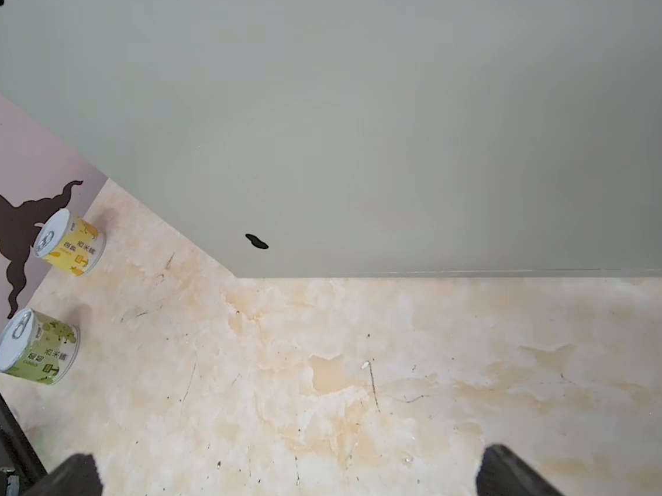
the yellow can near (71, 242) or the green can near (40, 342) nearer to camera
=> green can
Wider than 0.06 m? I mean the green can near (40, 342).
=> yes
Measured side to side, is the yellow can near (71, 242) larger than 0.054 m?
=> yes
